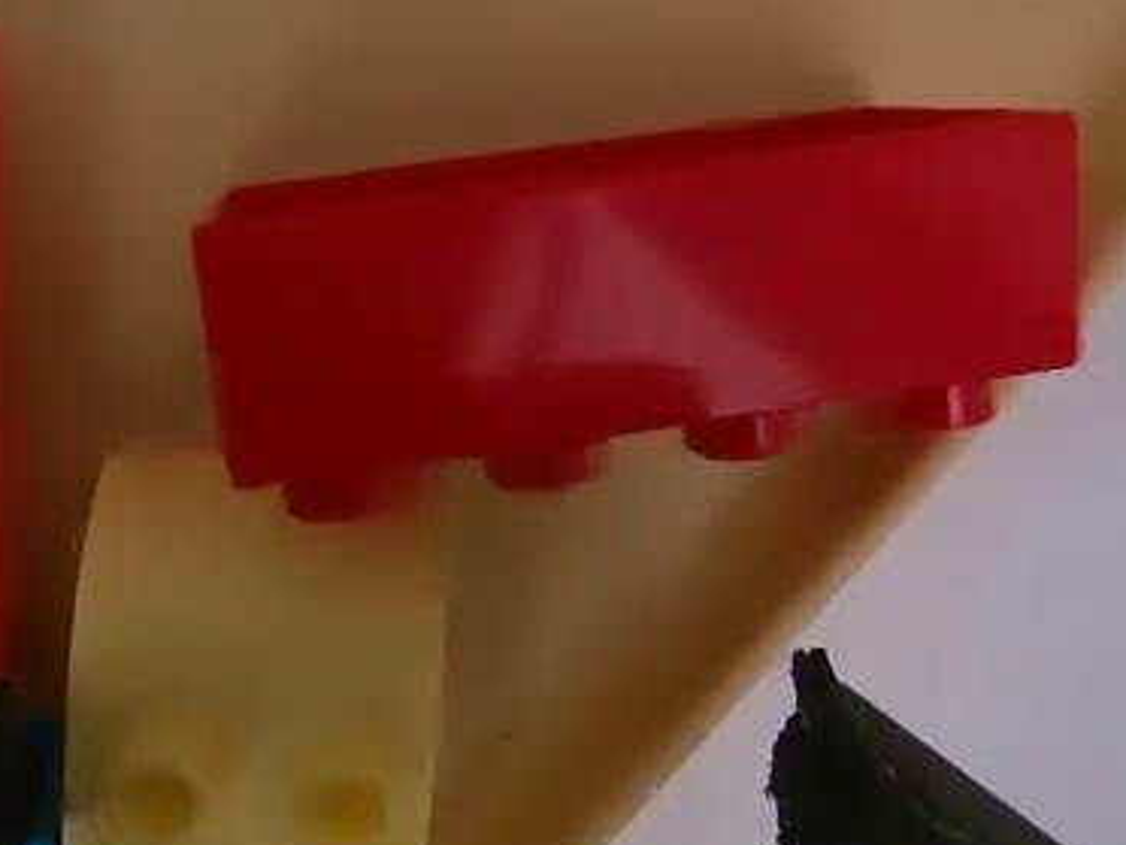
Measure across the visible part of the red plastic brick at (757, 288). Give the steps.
True size: about 6.6 cm
Opposite edges: (212, 364), (1075, 245)
Size in pixels = sqrt((1075 - 212)^2 + (364 - 245)^2) = 871 px
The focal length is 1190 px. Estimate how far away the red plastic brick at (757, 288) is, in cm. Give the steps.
Distance = focal length * true size / size in pixels = 1190 * 6.6 / 871 = 9.0 cm
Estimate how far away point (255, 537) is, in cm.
10.1
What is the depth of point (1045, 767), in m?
0.134
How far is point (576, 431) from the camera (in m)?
0.090
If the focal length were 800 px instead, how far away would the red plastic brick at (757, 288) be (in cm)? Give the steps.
Distance = focal length * true size / size in pixels = 800 * 6.6 / 871 = 6.1 cm
